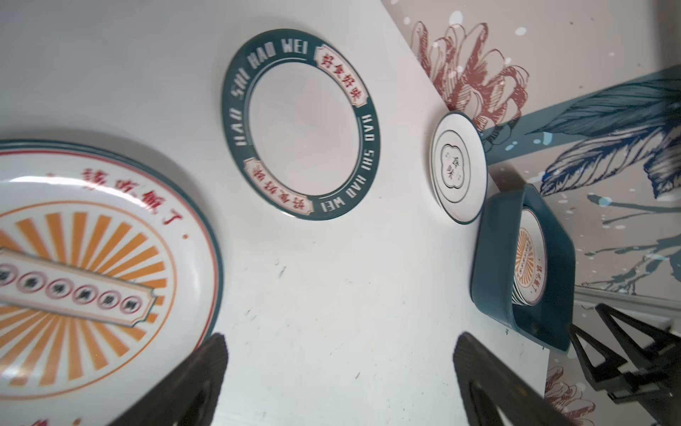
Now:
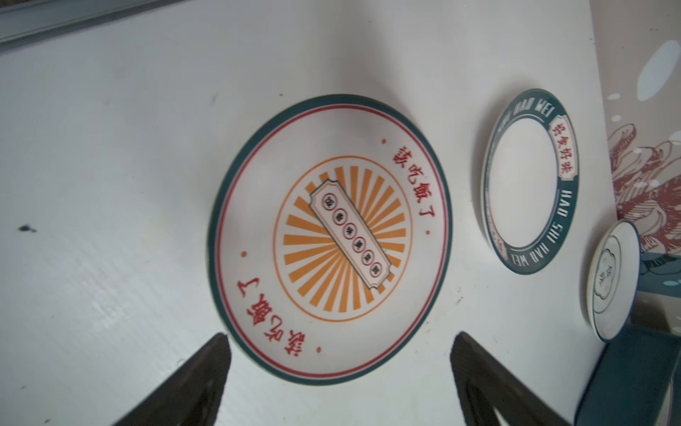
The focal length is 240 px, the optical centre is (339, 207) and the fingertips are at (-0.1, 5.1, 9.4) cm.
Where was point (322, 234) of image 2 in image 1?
[12, 313]
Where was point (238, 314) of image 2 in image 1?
out of view
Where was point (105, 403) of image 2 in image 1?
out of view
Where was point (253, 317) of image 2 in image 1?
out of view
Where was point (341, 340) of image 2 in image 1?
[113, 394]
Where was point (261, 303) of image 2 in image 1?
out of view
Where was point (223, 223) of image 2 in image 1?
out of view
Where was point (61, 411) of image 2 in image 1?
out of view
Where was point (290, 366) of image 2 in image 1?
out of view
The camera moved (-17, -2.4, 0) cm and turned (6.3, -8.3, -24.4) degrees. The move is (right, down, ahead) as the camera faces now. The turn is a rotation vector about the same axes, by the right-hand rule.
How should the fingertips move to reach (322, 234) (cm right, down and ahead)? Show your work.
In image 1: (12, 313)
Lens distortion: small
Corrected for the turn = (12, 313) rotated by (-6.3, 8.3, 24.4) degrees = (74, 204)
Disparity in x = 74 - 322 = -248 px
Pixels from centre = 74 - 339 = -265 px
Depth = (focal length * move right - pixels from centre * move ahead) / disparity = (240 * (-17) - (-265) * 0) / (-248) = (-4080 - 0) / (-248) = -4080 / (-248) = 16.5 cm
Right of the camera ~ -1.2 cm
Down from the camera ~ 1.7 cm
Offset = (right, down, depth) - fingertips = (-1.2, 1.7, 16.5) - (-0.1, 5.1, 9.4) = (-1.1, -3.4, 7.1) cm
Would the fingertips close on that exact spot? no
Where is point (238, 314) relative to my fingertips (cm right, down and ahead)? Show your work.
In image 1: out of view, so can't triangulate
Estimated depth ~ 13.5 cm
Right of the camera ~ -5.7 cm
Down from the camera ~ 5.6 cm
Offset = (right, down, depth) - fingertips = (-5.7, 5.6, 13.5) - (-0.1, 5.1, 9.4) = (-5.6, 0.5, 4.1) cm
Would the fingertips close on that exact spot? no
